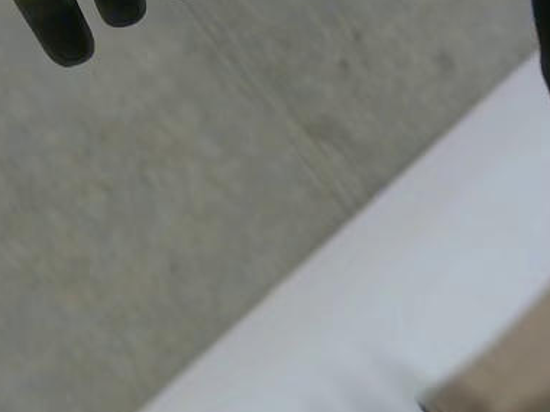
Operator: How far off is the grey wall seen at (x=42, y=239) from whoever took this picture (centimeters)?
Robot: 62 cm
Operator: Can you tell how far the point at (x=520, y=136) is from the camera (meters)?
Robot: 0.55 m
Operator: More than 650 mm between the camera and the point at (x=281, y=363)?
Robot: No
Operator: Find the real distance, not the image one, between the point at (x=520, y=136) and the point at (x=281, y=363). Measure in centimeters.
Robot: 32 cm
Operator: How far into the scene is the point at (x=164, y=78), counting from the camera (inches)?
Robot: 25 in
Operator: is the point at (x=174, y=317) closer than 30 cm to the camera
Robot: No
